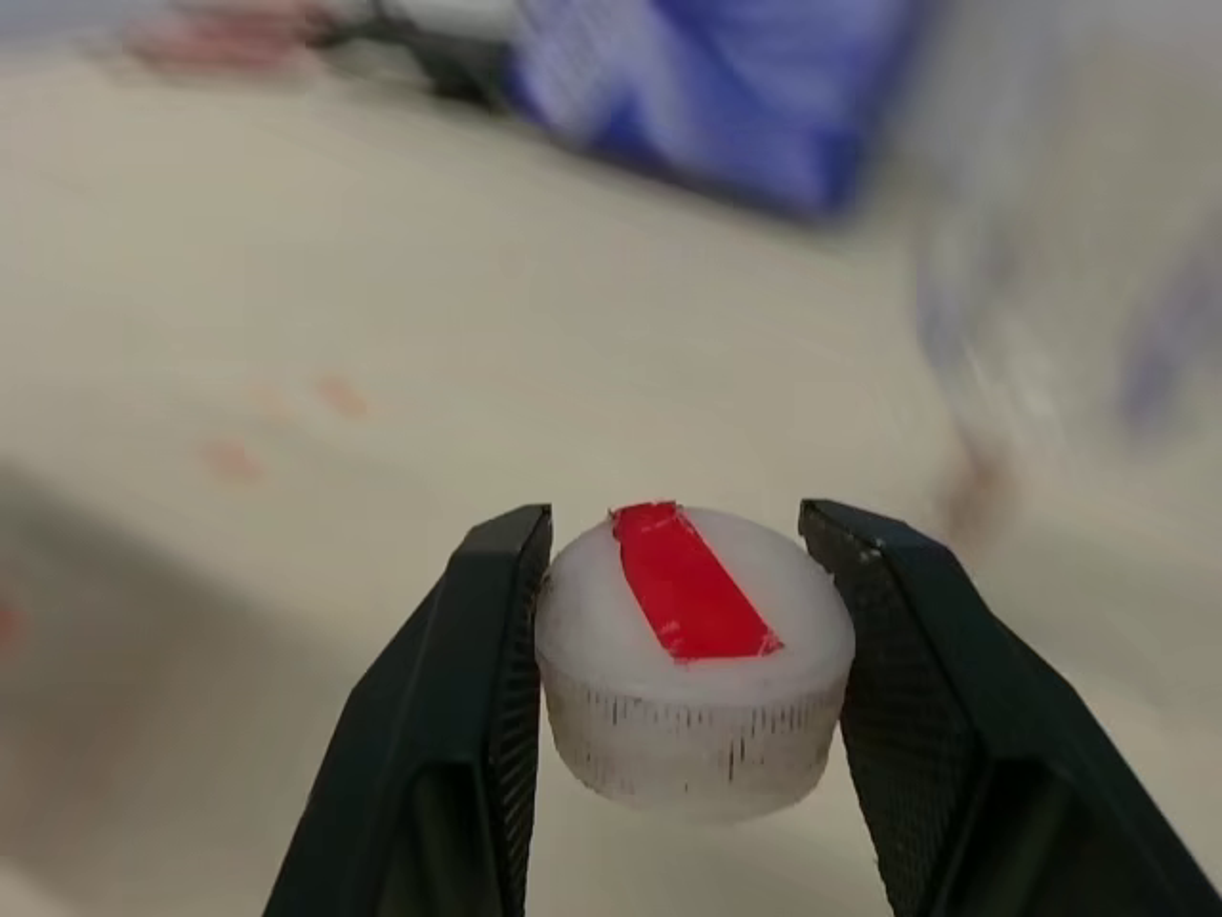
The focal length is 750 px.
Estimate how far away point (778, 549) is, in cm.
8.5
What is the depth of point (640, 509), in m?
0.091
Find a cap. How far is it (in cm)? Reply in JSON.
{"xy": [692, 652], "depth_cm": 7.3}
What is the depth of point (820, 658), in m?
0.074
